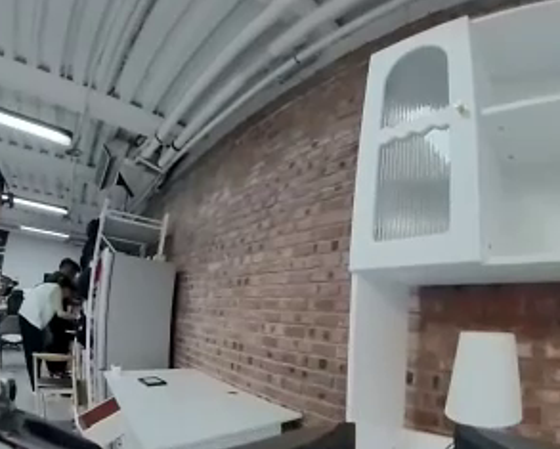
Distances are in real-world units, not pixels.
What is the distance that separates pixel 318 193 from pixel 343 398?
2.861 feet

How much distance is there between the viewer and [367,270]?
0.592m

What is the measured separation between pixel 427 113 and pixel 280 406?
1.277m

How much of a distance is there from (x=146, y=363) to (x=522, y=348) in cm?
253.1

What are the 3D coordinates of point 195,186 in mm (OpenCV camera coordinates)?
(-766, -349, 2838)

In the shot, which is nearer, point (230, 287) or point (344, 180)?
point (344, 180)

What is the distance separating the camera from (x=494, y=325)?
1.886 ft

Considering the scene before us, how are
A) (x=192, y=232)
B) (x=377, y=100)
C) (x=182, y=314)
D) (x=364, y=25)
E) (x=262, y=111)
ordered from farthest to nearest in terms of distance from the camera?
(x=192, y=232) → (x=182, y=314) → (x=262, y=111) → (x=364, y=25) → (x=377, y=100)

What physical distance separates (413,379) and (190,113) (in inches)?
122.09

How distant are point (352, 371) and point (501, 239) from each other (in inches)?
18.23

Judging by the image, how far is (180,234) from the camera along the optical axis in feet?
9.342

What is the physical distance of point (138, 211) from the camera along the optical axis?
15.975 ft

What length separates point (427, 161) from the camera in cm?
54.8

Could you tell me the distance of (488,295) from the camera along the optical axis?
61.2 centimetres

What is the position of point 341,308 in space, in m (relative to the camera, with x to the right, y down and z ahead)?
(0.215, 0.311, 1.042)

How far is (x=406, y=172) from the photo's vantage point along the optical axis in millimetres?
584

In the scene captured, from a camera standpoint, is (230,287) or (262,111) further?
(262,111)

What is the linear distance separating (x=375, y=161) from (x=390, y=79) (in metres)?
0.256

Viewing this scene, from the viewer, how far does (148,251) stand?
12.497ft

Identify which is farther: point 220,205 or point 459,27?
point 220,205

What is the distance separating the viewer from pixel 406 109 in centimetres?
63.7

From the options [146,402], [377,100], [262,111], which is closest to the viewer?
[377,100]

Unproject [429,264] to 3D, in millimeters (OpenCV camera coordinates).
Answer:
(265, 68, 474)
